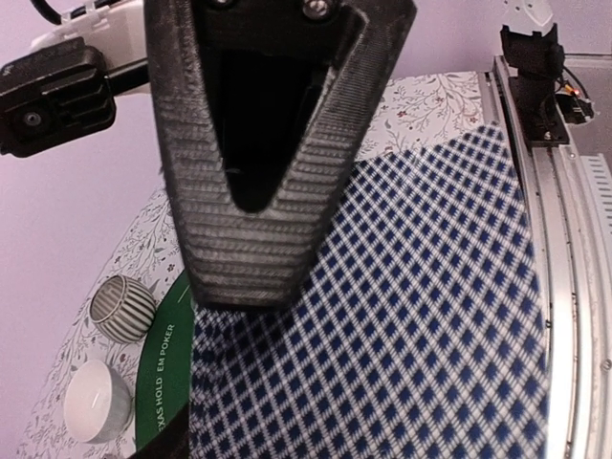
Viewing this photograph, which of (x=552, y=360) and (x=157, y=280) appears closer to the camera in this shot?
(x=552, y=360)

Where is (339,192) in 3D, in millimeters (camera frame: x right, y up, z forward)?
(6, 5, 53)

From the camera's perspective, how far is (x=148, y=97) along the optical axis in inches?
27.66

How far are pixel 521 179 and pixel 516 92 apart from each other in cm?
17.4

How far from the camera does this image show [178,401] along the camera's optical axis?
341 mm

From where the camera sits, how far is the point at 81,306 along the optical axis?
56.2cm

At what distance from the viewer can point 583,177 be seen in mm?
303

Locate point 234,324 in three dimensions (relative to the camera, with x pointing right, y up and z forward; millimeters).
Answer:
(-16, -24, 75)

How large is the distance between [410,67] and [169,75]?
27.85 inches

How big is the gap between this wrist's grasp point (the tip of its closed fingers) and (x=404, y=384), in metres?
0.048

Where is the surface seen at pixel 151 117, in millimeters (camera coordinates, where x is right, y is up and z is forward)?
(-375, 267, 717)

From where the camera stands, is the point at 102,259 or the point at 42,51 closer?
the point at 42,51

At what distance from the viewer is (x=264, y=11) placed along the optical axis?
2.39 inches

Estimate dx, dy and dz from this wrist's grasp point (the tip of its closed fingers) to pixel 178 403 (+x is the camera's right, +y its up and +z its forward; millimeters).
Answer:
(-154, -166, 246)

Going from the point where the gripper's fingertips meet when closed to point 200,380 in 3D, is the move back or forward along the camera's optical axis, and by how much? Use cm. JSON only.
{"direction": "back", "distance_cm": 2.3}

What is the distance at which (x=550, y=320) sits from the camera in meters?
0.240

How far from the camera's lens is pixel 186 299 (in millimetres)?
448

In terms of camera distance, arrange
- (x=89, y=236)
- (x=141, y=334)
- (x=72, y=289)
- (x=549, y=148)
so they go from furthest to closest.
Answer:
(x=89, y=236), (x=72, y=289), (x=141, y=334), (x=549, y=148)

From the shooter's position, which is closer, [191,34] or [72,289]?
[191,34]

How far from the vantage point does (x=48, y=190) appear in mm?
506

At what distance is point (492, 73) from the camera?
0.543 metres

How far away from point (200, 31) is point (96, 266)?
0.701 metres

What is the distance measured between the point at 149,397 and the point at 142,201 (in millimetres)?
487

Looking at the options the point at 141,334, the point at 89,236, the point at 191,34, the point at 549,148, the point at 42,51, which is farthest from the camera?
the point at 89,236

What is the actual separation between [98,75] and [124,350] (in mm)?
470

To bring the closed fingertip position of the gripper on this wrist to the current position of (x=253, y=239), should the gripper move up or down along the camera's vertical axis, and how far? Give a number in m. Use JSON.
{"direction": "up", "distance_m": 0.050}

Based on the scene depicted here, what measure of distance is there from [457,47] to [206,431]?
73.5 centimetres
